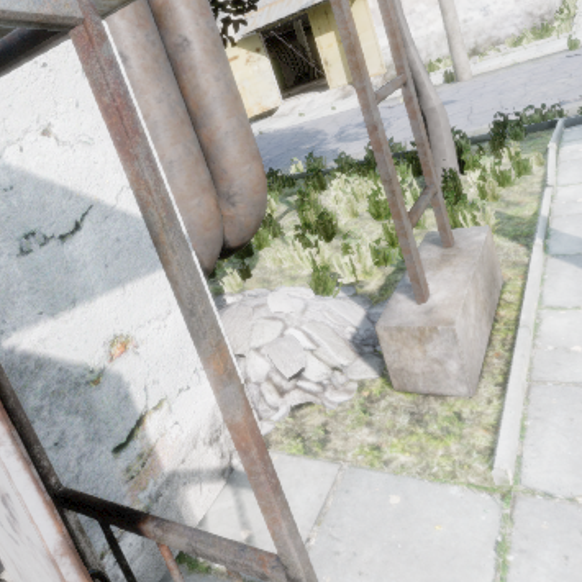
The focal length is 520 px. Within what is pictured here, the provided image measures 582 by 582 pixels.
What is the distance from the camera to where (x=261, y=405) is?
4688 millimetres

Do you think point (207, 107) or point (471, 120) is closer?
point (207, 107)

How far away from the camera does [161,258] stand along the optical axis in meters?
1.46

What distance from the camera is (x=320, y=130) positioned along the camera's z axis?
1760 cm

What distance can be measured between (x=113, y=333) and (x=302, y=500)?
1.67 m

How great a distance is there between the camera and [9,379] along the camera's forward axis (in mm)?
2424

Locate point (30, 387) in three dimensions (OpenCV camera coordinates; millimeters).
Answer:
(-1372, 505, 2655)

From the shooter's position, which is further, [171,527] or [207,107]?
[207,107]

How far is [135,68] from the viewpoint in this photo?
13.3ft

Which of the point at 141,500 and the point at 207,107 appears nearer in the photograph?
the point at 141,500

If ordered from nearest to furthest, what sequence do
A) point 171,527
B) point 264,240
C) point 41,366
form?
point 171,527
point 41,366
point 264,240

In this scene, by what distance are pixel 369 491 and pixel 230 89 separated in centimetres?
372

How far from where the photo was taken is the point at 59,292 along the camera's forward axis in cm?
281

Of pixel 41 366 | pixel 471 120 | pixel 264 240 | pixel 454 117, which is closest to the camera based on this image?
pixel 41 366

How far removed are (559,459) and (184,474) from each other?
89.5 inches

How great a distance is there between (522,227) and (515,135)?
12.2 feet

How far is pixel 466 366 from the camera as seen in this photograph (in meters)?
4.08

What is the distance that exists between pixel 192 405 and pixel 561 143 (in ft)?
24.9

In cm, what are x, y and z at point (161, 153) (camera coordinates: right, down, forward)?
(-114, -121, 436)

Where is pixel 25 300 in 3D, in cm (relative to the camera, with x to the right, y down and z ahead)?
(-141, 6, 263)

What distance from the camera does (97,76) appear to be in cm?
123

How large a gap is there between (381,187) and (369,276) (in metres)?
1.93

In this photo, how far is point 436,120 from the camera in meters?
8.28
